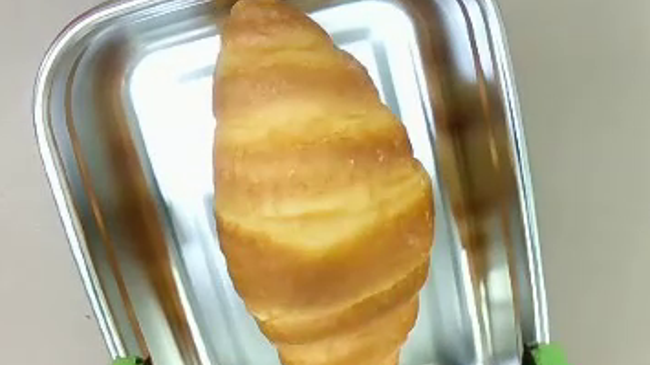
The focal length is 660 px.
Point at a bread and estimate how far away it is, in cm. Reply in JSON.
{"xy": [319, 226], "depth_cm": 18.1}
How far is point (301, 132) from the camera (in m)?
0.176
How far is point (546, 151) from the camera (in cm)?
23.1
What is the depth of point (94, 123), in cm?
19.3
